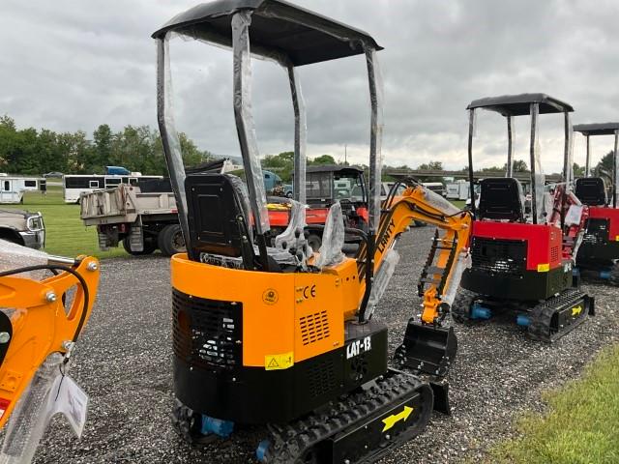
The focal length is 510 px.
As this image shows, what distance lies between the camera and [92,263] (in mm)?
2828

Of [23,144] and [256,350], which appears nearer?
[256,350]

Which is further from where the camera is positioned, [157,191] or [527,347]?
[157,191]

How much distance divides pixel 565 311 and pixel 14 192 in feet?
139

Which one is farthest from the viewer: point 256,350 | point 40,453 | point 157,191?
point 157,191

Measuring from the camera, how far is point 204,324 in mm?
3244

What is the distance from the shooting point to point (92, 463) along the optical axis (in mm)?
3809

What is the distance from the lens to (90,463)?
3809 millimetres

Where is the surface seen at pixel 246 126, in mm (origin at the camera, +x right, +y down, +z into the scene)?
(-364, -609, 2951)

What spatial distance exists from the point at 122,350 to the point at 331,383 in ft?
12.2

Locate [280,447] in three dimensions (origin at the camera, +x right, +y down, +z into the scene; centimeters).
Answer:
(-18, 135, 321)

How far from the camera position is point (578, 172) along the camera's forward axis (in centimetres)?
1161

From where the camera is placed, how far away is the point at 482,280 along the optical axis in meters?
7.17

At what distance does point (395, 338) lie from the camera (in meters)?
6.68

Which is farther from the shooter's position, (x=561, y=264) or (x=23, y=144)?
(x=23, y=144)

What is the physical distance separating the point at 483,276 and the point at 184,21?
543 cm

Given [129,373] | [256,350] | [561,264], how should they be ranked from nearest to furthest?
[256,350] < [129,373] < [561,264]

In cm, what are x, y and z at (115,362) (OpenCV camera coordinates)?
(-223, 150, 591)

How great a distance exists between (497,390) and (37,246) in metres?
8.94

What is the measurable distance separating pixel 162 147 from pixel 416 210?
2.70 m

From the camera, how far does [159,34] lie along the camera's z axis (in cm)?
352

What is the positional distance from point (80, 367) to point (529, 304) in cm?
583

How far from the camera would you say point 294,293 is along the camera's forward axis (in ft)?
10.4
